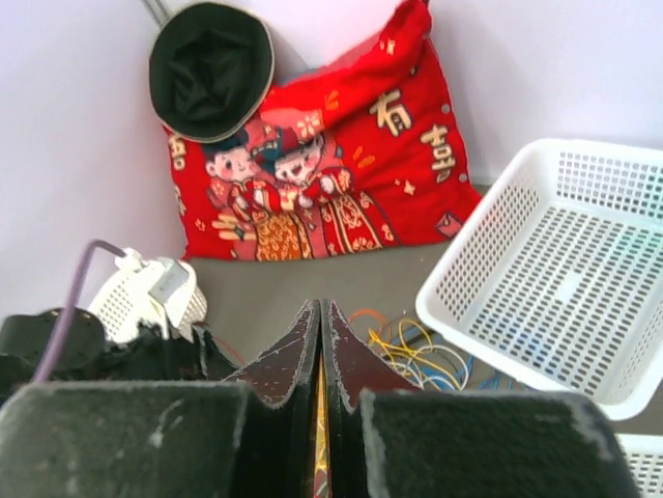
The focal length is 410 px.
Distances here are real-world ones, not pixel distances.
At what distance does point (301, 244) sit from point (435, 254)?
0.255 meters

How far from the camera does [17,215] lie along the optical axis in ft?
2.270

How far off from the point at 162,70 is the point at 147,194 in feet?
0.855

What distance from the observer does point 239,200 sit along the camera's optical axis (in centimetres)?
78.3

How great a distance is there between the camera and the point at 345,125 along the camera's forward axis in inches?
25.23

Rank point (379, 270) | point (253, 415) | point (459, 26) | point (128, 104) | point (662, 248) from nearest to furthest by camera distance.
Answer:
point (253, 415), point (662, 248), point (459, 26), point (379, 270), point (128, 104)

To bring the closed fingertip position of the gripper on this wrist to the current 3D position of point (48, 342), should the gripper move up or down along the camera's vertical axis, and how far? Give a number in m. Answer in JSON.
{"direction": "down", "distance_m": 0.046}

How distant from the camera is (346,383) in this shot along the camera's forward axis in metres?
0.074

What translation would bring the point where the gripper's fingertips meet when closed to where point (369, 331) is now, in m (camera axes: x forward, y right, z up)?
(0.515, 0.066, -0.109)

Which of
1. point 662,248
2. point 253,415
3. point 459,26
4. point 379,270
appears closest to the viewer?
point 253,415

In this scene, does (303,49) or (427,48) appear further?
(303,49)

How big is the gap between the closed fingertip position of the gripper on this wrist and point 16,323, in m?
0.270

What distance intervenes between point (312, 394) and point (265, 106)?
0.726m

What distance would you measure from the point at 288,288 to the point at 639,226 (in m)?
0.571

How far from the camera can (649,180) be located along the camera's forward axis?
538 mm

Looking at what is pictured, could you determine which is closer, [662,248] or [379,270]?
[662,248]

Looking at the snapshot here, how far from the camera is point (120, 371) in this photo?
34.3 centimetres

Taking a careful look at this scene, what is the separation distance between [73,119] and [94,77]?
0.305 feet

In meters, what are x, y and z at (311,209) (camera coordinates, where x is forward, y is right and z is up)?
(0.745, -0.037, 0.079)

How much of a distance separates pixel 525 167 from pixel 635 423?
367 mm

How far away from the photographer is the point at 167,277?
0.385 meters

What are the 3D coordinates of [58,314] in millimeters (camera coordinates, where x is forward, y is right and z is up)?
(314, -213, -49)

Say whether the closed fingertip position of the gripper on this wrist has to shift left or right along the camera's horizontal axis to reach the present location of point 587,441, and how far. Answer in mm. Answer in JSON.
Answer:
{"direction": "right", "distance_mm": 24}

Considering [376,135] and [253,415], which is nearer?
[253,415]

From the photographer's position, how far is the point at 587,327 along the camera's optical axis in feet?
1.740

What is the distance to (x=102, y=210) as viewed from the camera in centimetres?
81.1

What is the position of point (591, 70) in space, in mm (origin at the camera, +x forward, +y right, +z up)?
(571, 370, 259)
